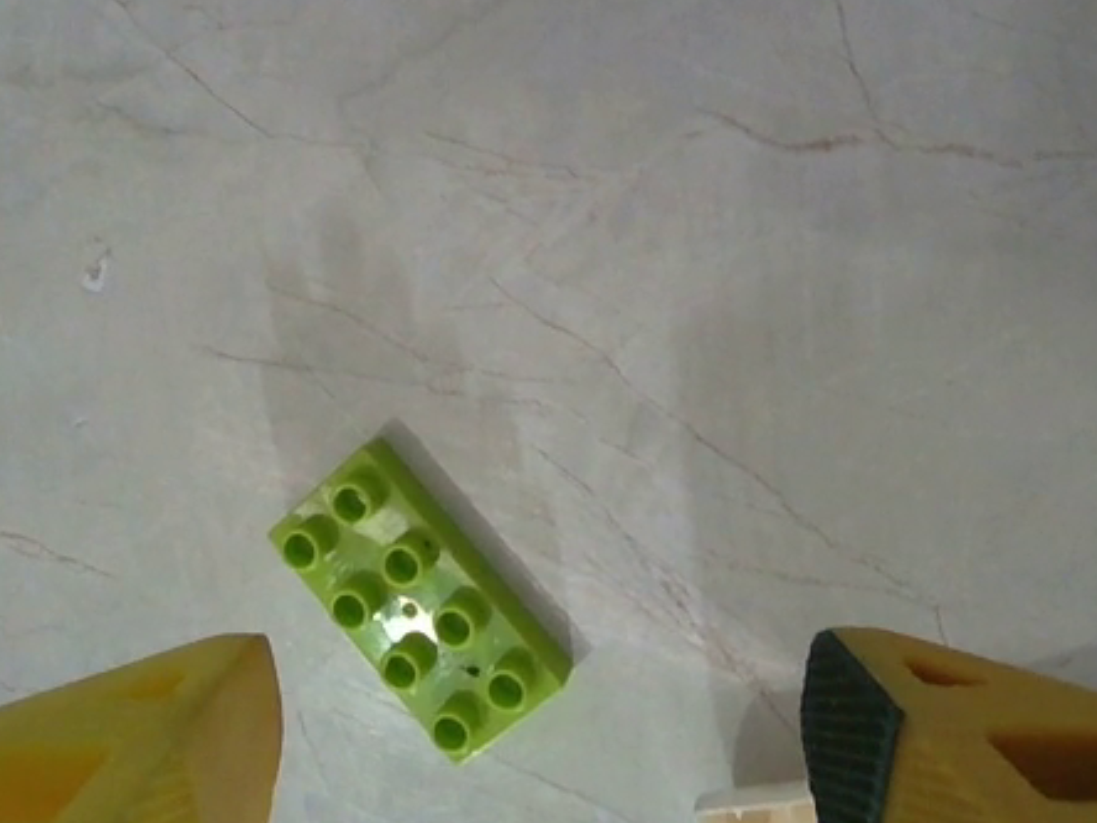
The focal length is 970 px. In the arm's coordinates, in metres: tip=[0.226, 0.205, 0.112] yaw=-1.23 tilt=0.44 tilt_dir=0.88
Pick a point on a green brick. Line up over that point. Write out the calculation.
Green brick: at (421, 596)
Where the gripper would land: (664, 455)
Error right in the picture ≈ -0.049 m
Error up in the picture ≈ -0.029 m
Picture right, in the arm's axes = (cos(yaw), sin(yaw)) = (cos(-1.23), sin(-1.23)) = (0.334, -0.942)
Picture up, in the arm's axes = (-sin(yaw), cos(yaw)) = (0.942, 0.334)
Move = error right × picture right + error up × picture up = -0.049 × (0.334, -0.942) + (-0.029) × (0.942, 0.334) = (-0.044, 0.036) m
Target = tip + move = (0.226, 0.205) + (-0.044, 0.036) = (0.182, 0.241) m
Length of the move = √((-0.044)² + 0.036²) = 0.057 m
Lined up before the move (within 0.02 m)? 0.057 ≥ 0.02, so no
